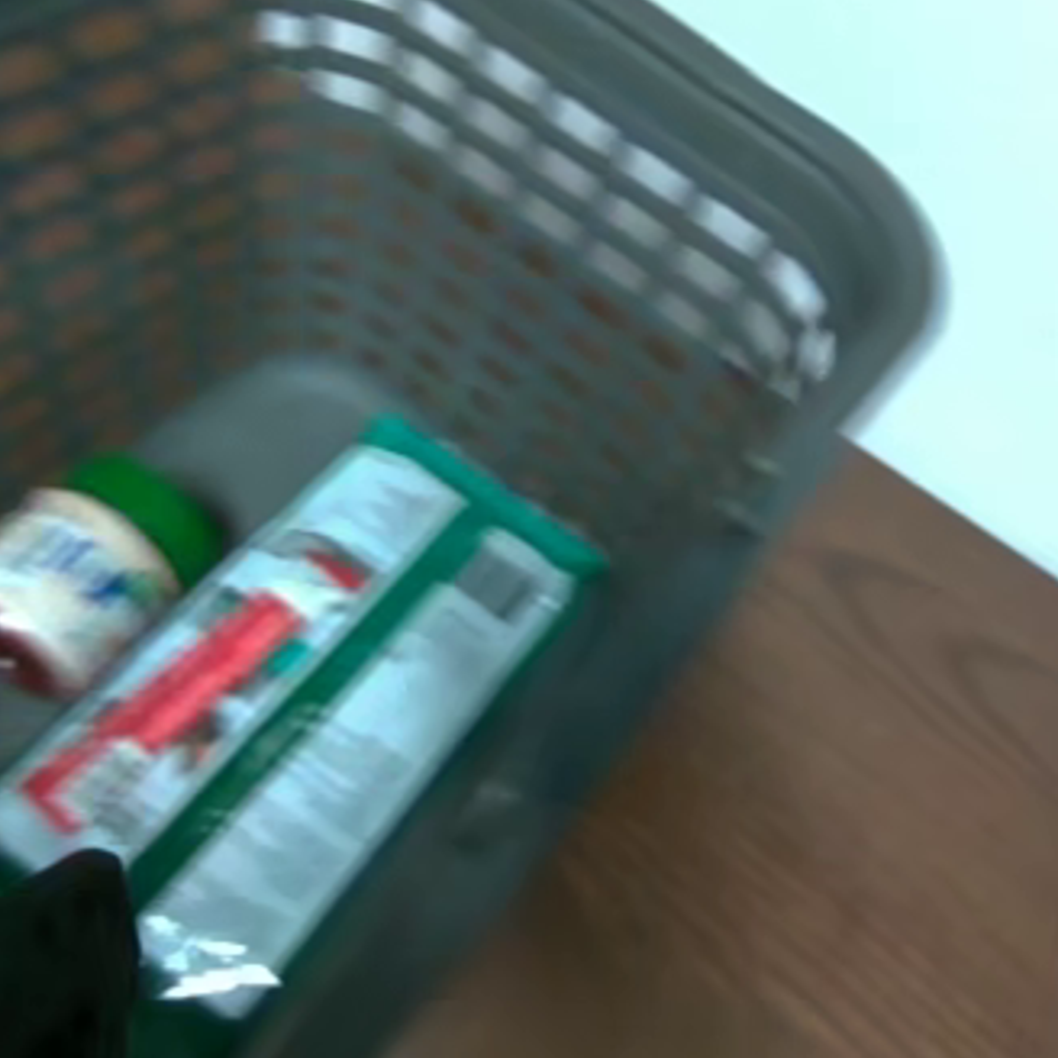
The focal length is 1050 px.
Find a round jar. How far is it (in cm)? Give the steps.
Position in the image: (82, 566)
Edges: (20, 508), (137, 632)
Apparent size = sqrt((137 - 20)^2 + (632 - 508)^2) = 170 px
Real size ≈ 6.4 cm
Distance from the camera = focal length * real size / apparent size = 1050 * 6.4 / 170 = 39.5 cm
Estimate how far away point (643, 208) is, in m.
0.405
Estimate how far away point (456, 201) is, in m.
0.451
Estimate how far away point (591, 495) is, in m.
0.516
